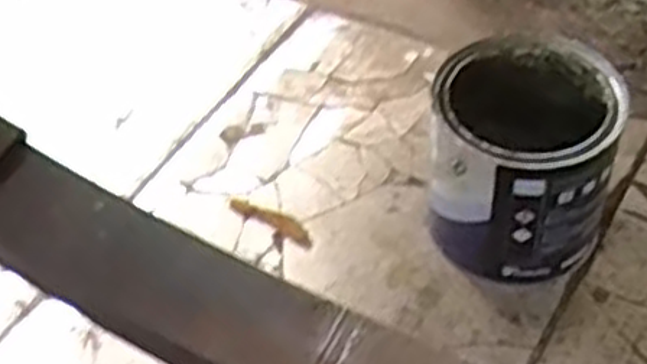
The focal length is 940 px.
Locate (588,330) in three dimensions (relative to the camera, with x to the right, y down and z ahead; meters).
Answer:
(0.216, 0.120, 0.768)

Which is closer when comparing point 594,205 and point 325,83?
point 594,205

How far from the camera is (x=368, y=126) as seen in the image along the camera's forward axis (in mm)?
935

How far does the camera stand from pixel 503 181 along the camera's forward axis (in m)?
0.709

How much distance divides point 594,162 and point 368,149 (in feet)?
0.858

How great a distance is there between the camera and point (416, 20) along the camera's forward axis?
104.7cm

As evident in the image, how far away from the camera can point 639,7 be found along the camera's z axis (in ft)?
3.320

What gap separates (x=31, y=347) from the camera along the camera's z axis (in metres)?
0.795

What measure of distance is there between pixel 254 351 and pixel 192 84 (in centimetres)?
55.8

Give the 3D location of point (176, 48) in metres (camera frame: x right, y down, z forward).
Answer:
(-0.161, -0.146, 1.029)

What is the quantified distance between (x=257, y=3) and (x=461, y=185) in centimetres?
44.1

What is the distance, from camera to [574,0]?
1.030 meters

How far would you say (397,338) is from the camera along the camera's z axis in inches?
19.42

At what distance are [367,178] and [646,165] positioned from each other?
0.257 meters

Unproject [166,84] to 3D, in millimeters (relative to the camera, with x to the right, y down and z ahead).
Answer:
(-166, -103, 996)

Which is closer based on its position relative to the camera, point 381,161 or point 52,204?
point 52,204

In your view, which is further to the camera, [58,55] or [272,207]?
[58,55]

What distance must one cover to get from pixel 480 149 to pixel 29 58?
555 millimetres

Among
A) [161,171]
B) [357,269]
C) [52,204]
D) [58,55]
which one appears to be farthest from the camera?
[58,55]

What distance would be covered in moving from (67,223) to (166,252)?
5.5 cm

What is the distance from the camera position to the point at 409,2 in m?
1.061

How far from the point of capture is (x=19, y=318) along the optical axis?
0.817 meters

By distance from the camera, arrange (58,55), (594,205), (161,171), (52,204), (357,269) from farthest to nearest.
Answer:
(58,55), (161,171), (357,269), (594,205), (52,204)
